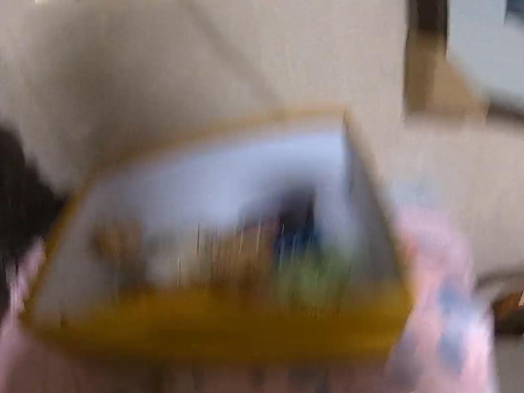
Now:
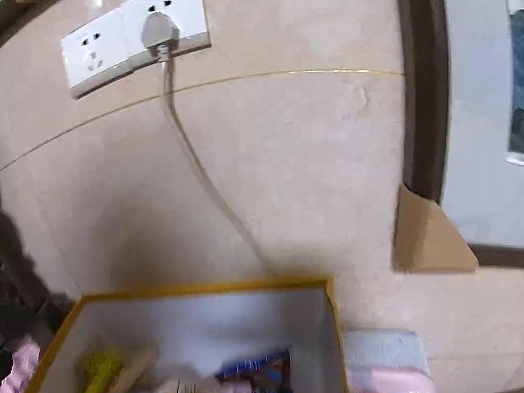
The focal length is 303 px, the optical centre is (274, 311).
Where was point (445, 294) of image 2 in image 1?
[458, 147]
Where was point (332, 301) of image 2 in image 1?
[351, 137]
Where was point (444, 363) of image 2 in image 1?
[461, 224]
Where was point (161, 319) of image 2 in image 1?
[174, 178]
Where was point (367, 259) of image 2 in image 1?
[380, 106]
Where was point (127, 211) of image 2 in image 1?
[132, 82]
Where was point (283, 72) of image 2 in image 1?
out of view
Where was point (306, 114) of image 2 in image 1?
out of view
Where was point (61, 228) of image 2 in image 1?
[62, 119]
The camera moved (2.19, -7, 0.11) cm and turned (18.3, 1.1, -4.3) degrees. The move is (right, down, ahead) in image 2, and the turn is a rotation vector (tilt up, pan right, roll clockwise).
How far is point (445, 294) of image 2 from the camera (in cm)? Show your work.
In image 1: (458, 147)
Lens distortion: too large to triangulate
Estimated depth ≈ 35.7 cm
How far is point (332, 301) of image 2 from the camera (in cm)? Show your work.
In image 1: (351, 137)
Lens distortion: too large to triangulate
Estimated depth ≈ 28.3 cm
